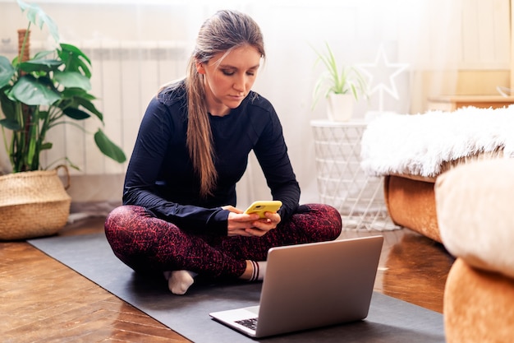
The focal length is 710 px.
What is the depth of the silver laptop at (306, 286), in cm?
146.7
